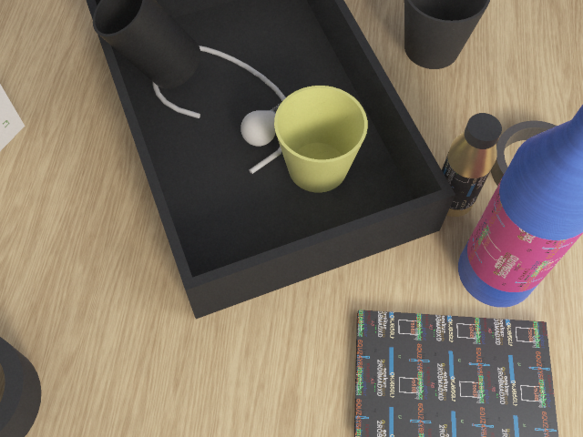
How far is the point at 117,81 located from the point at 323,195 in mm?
238

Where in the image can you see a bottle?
[471, 161]

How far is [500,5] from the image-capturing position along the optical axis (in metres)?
0.842

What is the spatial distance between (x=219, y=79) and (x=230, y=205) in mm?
164

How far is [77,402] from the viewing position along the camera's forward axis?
61.8 cm

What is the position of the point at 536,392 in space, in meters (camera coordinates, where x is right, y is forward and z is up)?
(0.218, 0.610, -0.155)

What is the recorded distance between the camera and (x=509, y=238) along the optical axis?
0.553 meters

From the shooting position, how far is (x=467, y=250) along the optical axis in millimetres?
643

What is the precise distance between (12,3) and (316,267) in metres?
0.512

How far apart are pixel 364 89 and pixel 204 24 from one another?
21.9 cm

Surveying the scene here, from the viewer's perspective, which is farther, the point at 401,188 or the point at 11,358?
the point at 401,188

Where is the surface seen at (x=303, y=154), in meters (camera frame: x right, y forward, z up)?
(0.013, 0.733, 0.068)

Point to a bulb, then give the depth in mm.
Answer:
(259, 127), 711 mm

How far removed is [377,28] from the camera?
82.3cm

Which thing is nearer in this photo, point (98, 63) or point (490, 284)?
point (490, 284)

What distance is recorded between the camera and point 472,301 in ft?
2.180

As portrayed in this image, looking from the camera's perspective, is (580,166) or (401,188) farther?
(401,188)

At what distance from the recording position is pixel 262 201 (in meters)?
0.711

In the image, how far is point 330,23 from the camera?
0.783m
